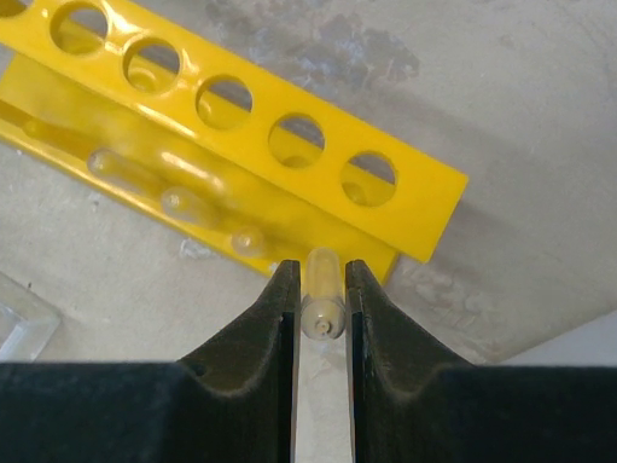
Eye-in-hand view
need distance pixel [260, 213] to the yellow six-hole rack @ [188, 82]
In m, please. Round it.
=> 0.09 m
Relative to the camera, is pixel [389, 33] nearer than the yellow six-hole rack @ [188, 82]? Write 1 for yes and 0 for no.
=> 0
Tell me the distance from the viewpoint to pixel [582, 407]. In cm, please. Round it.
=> 3 cm
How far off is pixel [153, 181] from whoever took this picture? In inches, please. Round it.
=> 10 in
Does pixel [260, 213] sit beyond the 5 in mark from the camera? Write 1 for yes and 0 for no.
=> 1
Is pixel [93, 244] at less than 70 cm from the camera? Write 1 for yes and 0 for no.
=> 1
